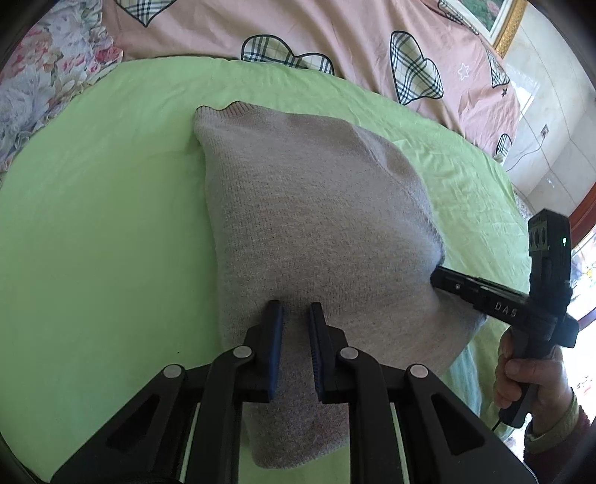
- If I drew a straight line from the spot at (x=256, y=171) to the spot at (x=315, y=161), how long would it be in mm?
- ~60 mm
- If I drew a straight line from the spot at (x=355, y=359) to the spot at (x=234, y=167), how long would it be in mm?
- ~129 mm
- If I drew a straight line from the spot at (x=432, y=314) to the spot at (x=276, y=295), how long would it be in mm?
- ~141 mm
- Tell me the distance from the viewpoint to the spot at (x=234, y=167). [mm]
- ~140 mm
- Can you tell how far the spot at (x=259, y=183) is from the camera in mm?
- ~136 mm
